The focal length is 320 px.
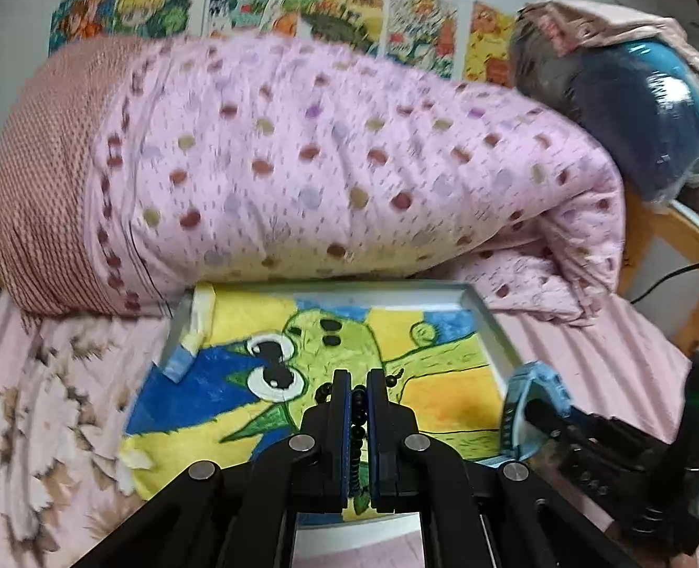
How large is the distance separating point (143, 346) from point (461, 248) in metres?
0.364

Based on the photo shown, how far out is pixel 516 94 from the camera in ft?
1.279

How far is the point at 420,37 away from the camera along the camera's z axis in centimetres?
81.1

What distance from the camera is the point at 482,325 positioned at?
36.3cm

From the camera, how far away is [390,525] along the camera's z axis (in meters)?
0.192

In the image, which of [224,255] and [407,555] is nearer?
[407,555]

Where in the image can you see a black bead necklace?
[358,429]

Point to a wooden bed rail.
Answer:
(688, 243)

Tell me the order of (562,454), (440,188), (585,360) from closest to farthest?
(562,454)
(440,188)
(585,360)

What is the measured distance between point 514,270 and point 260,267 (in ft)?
1.056

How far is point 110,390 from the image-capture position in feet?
0.792

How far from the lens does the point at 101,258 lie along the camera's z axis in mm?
246

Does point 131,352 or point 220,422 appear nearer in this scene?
point 220,422

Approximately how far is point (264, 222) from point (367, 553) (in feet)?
0.915

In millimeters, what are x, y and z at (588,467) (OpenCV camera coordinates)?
(144, 109, 130)

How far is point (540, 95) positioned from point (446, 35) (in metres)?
0.541

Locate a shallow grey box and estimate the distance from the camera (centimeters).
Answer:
(496,334), 33.7 centimeters

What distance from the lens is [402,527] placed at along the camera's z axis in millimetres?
191

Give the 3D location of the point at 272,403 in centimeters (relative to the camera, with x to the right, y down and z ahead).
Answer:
(-7.0, 10.7, 27.1)

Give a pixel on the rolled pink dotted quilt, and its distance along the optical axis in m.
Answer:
(300, 169), 0.269 m

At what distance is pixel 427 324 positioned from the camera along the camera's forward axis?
37.3cm
